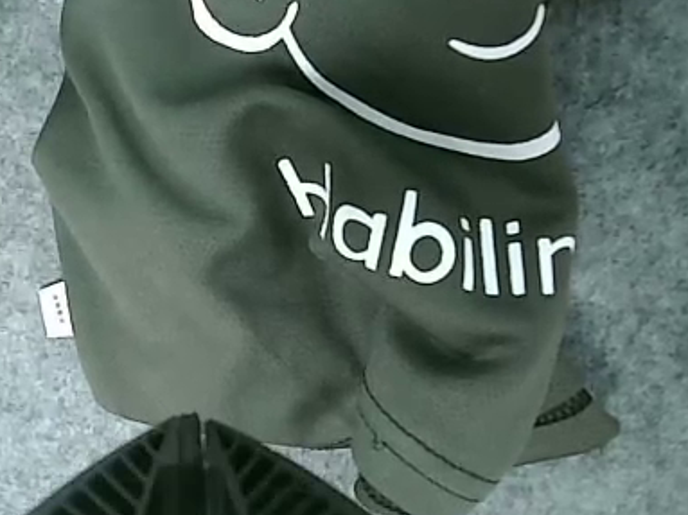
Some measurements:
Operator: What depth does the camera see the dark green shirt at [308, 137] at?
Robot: 157mm.
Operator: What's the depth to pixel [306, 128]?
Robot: 156mm.
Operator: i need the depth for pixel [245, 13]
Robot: 153mm.
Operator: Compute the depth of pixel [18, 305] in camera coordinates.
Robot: 180mm.
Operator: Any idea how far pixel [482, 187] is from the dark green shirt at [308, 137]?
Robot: 34mm.
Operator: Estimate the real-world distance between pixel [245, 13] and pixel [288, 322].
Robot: 61mm.
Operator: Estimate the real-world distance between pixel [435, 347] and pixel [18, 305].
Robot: 94mm.
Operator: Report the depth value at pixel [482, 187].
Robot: 157mm.
